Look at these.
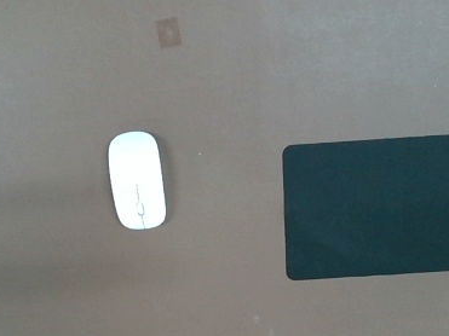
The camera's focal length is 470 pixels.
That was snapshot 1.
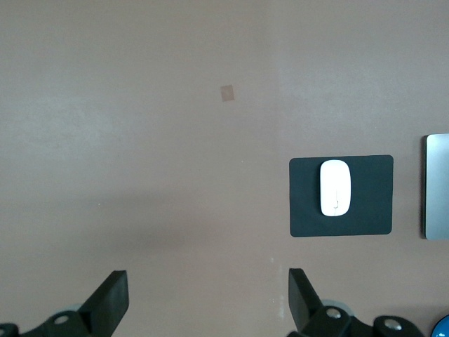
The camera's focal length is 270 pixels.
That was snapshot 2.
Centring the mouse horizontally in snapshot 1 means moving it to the right.
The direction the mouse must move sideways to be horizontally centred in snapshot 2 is left.
